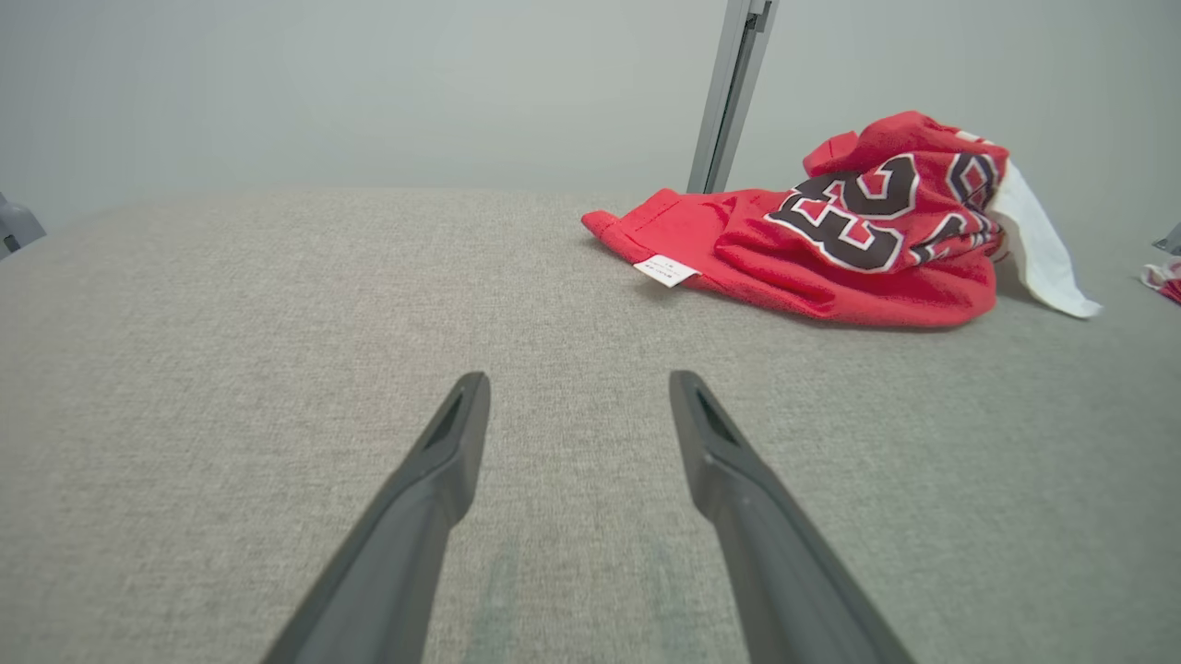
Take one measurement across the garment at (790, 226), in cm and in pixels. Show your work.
Physical size: about 26.2 cm
Edges: (601, 239), (1042, 211)
Size in the image = sqrt((1042 - 601)^2 + (239 - 211)^2) = 442 px
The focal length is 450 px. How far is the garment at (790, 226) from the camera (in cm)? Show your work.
Distance from the camera = focal length * physical size / size in the image = 450 * 26.2 / 442 = 26.7 cm
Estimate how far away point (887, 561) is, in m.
0.149
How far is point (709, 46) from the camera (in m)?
0.574
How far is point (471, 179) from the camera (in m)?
0.636
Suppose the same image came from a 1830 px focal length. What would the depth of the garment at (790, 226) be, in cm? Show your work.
Distance from the camera = focal length * physical size / size in the image = 1830 * 26.2 / 442 = 108.5 cm
